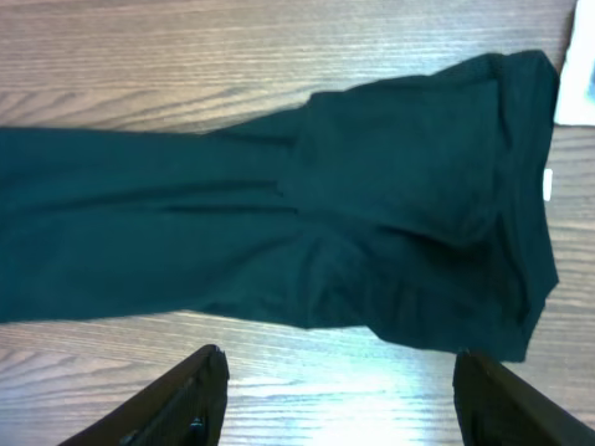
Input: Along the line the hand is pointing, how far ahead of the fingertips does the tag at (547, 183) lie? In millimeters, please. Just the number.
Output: 252
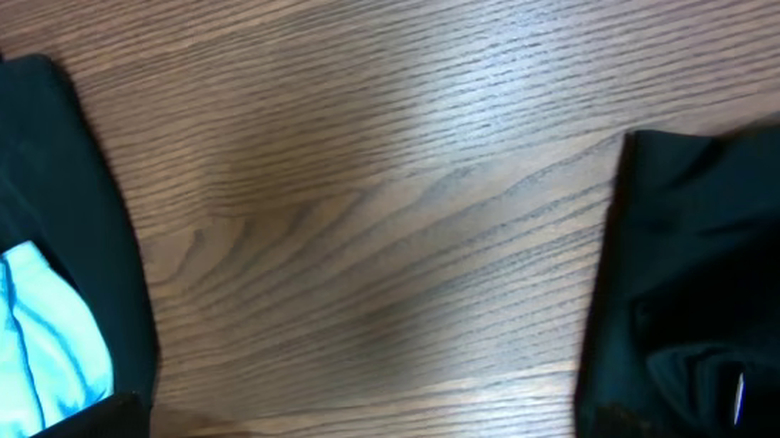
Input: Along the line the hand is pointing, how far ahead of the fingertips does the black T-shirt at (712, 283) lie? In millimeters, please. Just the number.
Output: 131
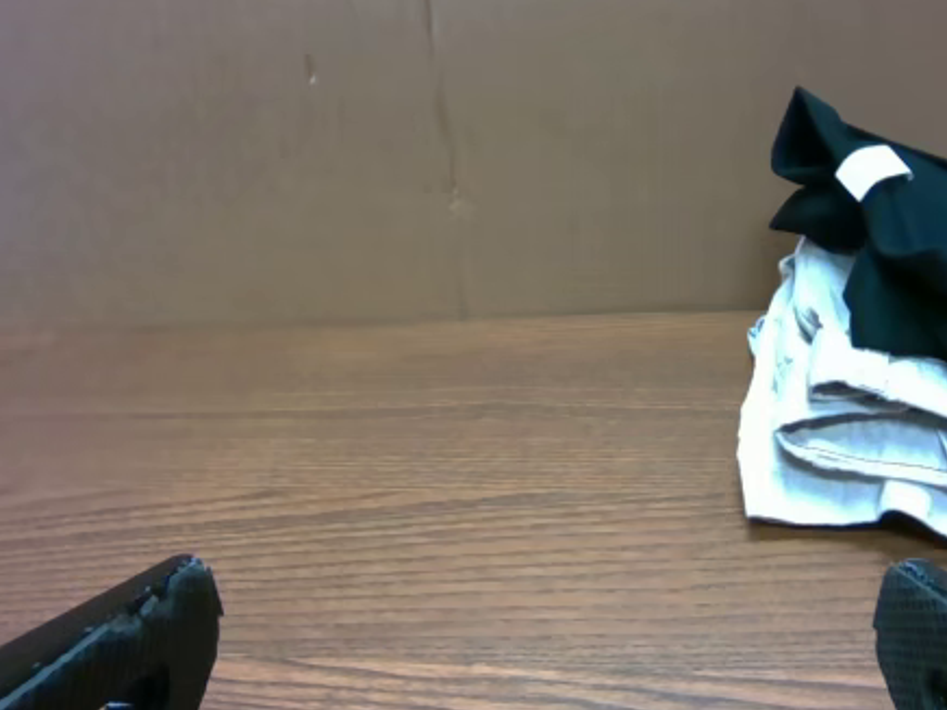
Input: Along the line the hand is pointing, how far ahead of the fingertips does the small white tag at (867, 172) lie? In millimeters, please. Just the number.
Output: 296
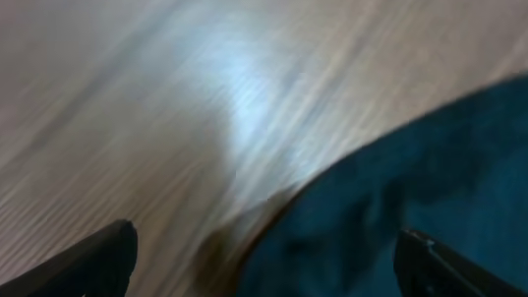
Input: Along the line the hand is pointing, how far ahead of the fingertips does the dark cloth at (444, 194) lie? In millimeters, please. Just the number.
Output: 111
